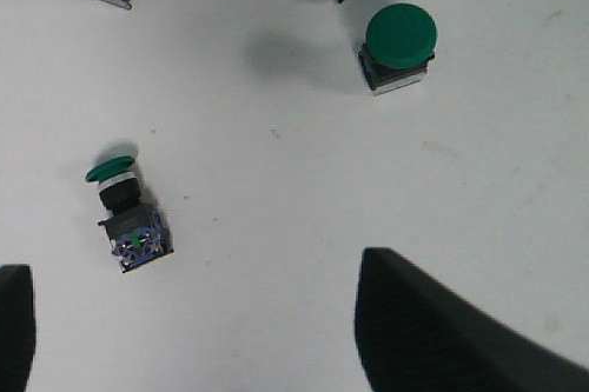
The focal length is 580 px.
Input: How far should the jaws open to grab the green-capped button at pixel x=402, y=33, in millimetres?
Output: 38 mm.
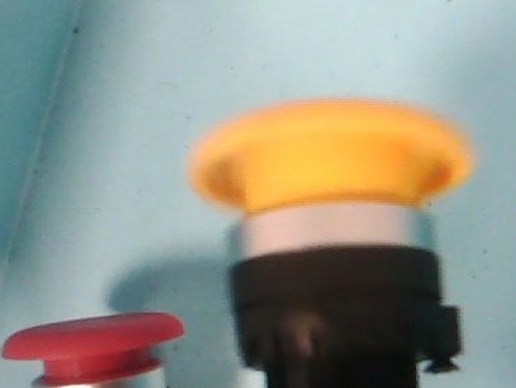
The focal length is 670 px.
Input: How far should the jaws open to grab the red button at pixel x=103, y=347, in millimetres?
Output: 15 mm.
